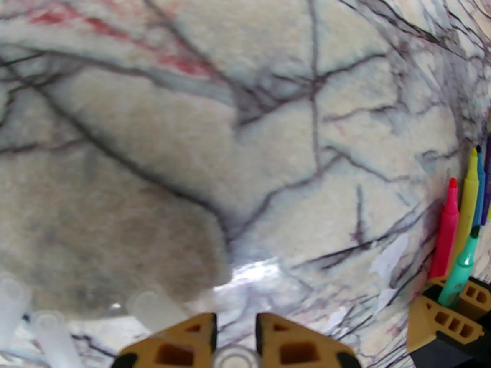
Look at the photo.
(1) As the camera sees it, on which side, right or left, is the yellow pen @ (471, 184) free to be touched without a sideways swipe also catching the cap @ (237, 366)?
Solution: right
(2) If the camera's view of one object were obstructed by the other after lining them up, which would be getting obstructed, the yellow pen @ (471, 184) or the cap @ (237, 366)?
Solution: the yellow pen
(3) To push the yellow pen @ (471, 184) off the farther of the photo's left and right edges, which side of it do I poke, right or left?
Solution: right
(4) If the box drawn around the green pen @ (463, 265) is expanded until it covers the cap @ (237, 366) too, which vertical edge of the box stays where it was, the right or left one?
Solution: right
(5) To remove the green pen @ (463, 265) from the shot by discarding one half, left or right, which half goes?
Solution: right
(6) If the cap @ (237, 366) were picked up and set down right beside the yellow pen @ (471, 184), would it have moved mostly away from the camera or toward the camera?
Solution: away from the camera
